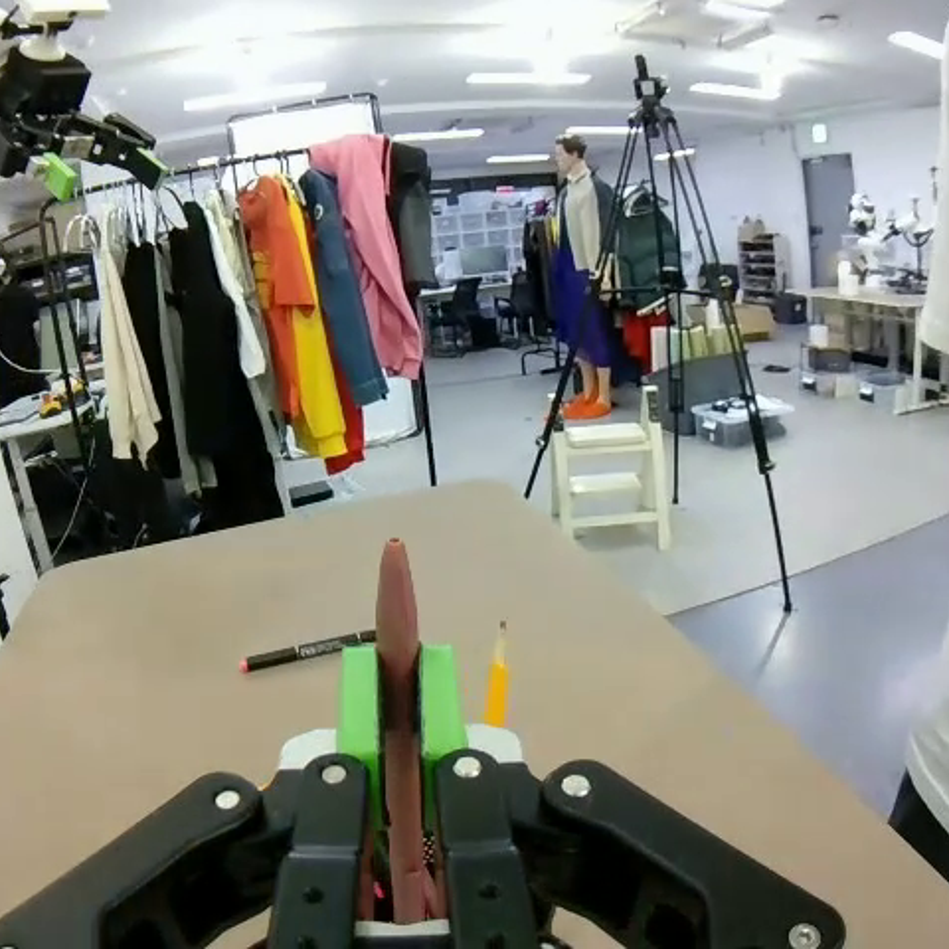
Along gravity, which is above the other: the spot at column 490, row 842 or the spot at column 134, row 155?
spot at column 134, row 155
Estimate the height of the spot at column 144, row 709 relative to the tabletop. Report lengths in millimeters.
0
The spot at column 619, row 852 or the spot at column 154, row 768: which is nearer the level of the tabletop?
spot at column 154, row 768
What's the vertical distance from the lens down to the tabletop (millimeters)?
309
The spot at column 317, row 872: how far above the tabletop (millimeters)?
235
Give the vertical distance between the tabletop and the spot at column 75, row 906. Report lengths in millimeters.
238
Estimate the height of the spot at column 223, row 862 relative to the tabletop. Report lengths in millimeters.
230
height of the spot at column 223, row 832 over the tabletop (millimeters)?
235
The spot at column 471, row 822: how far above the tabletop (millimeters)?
233
